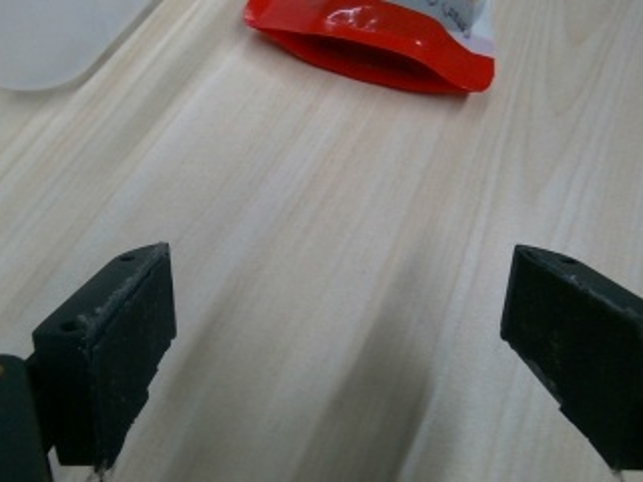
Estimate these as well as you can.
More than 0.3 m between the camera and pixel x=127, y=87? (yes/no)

No.

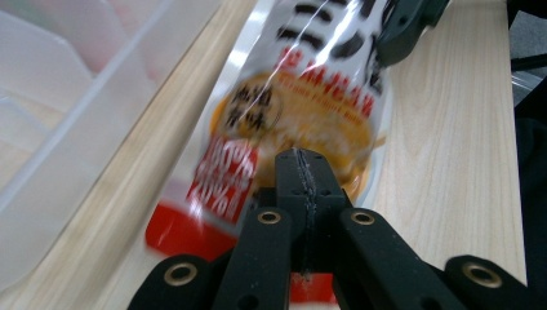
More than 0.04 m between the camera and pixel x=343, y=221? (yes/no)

Yes.

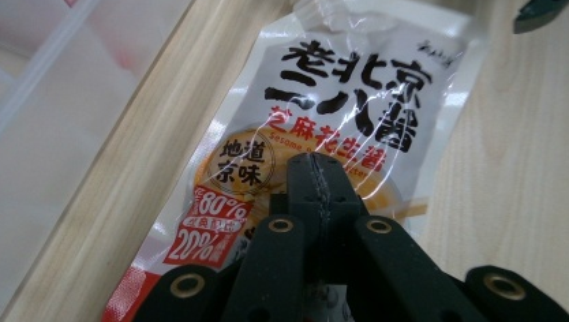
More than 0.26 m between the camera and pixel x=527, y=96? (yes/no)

No.

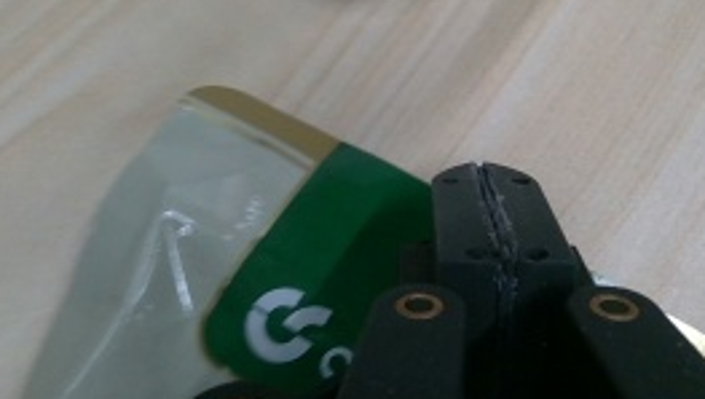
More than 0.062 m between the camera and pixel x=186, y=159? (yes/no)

Yes.

